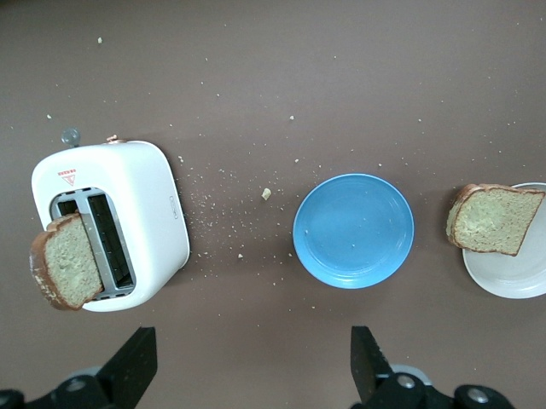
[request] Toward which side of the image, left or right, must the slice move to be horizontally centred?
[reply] Right.
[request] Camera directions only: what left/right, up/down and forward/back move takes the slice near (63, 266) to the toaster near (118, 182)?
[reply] Right 51 mm; up 99 mm; forward 27 mm.
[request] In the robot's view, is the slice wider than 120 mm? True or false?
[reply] False.
